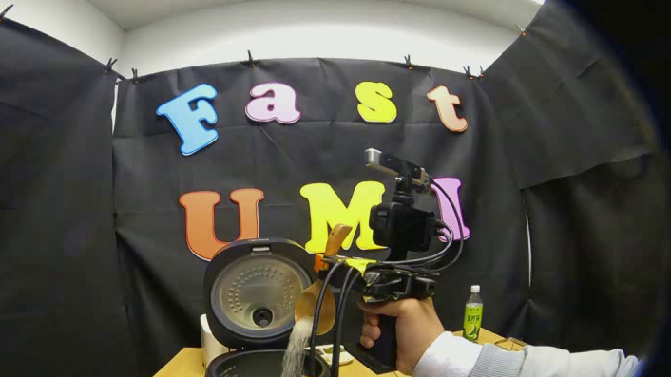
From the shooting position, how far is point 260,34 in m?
1.552

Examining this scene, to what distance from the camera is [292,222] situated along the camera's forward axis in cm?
105.0

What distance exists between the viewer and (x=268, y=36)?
1470mm

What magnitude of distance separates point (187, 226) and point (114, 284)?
362 millimetres

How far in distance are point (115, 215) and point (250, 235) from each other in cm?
51.7

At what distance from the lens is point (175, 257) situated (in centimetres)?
90.5

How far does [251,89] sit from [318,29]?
0.632m

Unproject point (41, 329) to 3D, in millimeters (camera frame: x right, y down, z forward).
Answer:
(-771, 407, 439)

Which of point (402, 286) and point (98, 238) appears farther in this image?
point (98, 238)

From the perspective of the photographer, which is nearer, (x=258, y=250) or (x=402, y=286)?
(x=402, y=286)

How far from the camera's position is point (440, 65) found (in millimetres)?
1426

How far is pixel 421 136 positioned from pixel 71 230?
4.486ft

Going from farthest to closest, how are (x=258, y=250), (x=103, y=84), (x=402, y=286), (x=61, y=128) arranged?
(x=103, y=84) → (x=61, y=128) → (x=258, y=250) → (x=402, y=286)

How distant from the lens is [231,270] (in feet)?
1.612

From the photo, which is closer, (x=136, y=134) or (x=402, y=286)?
(x=402, y=286)

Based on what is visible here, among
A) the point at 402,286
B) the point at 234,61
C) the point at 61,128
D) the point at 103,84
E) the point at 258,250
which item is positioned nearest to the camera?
the point at 402,286

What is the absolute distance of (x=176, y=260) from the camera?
90.3cm

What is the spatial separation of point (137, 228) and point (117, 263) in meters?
0.167

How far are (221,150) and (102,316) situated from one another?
811 millimetres

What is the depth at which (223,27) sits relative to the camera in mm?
1565

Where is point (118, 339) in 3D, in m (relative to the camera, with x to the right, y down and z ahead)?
(-0.719, 0.580, 0.716)

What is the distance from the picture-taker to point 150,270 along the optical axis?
0.866m

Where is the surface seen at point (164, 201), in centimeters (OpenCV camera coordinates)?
(-59.9, 3.7, 95.8)
